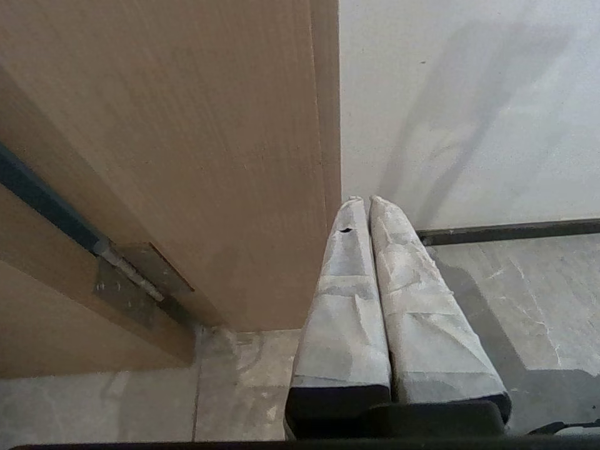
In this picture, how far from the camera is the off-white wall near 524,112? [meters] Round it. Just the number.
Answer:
0.50
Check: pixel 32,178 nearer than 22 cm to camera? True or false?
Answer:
False.
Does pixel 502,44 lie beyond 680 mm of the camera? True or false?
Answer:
False.
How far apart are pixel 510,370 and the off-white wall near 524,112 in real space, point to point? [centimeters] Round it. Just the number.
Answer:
44
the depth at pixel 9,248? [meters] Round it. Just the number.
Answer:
0.35
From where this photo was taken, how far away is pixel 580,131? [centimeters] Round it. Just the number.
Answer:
54
